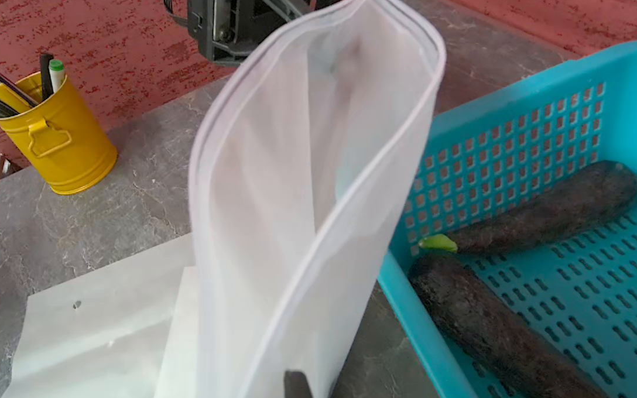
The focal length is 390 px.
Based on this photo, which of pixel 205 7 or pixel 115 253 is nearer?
pixel 205 7

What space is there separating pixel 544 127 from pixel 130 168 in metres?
0.447

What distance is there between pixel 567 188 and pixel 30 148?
0.517 metres

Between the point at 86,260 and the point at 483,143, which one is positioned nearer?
the point at 483,143

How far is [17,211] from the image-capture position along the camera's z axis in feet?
1.545

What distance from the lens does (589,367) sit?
10.58 inches

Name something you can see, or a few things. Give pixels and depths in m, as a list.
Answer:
- yellow pencil cup (60, 139): 0.423 m

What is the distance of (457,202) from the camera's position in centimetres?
31.2

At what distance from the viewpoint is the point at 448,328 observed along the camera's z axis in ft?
0.889

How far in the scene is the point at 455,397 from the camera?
0.172 metres

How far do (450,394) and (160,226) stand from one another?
1.088ft

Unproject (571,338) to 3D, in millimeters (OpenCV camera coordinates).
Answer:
(164, 84, 280)

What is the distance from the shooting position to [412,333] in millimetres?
193

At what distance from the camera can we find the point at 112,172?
48.9 cm

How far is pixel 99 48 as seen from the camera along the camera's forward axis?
21.47 inches

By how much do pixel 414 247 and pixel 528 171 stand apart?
4.07 inches

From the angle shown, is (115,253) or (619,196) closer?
(619,196)

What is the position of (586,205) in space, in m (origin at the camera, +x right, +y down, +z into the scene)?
(0.189, 0.003, 0.300)
